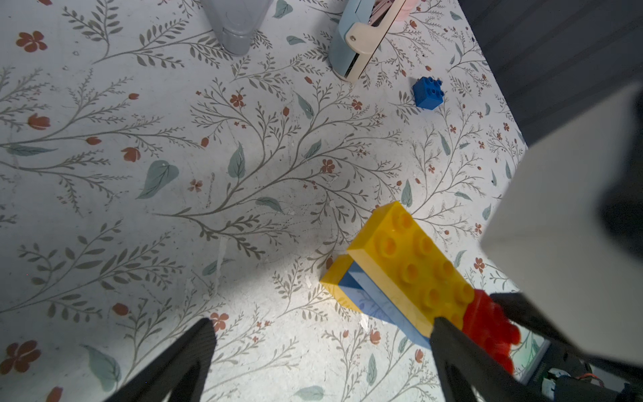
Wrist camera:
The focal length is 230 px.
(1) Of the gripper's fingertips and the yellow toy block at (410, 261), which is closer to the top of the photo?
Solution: The yellow toy block at (410, 261).
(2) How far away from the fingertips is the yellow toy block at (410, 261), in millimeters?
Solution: About 54 mm.
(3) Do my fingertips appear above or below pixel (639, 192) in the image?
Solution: Below.
